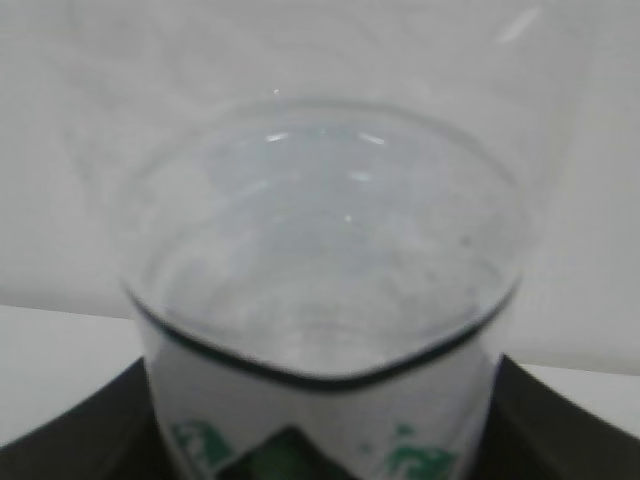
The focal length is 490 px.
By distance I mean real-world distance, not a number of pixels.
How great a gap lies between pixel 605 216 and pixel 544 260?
1.62 inches

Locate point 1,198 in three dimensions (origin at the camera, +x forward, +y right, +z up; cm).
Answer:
(32.7, -21.2, 1.5)

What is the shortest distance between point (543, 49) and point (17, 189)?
1.071 ft

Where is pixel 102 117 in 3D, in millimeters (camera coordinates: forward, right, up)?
(301, -134, 63)

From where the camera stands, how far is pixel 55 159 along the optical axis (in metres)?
0.311

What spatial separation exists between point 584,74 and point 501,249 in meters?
0.108

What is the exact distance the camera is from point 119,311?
0.348m

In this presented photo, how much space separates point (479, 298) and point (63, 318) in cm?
27.5

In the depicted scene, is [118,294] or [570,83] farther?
[118,294]

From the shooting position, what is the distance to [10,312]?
13.23 inches

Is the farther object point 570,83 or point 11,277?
point 11,277

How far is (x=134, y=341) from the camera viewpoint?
0.315m

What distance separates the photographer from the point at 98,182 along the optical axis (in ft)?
1.037

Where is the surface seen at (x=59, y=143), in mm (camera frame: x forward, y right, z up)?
(306, -162, 48)

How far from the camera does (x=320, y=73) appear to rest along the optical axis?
286 mm

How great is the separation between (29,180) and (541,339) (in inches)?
13.63

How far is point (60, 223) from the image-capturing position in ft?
1.083

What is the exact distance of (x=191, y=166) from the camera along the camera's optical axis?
31.6 centimetres

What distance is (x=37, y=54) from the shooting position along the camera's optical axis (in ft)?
0.931

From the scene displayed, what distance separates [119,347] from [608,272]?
30.2 cm
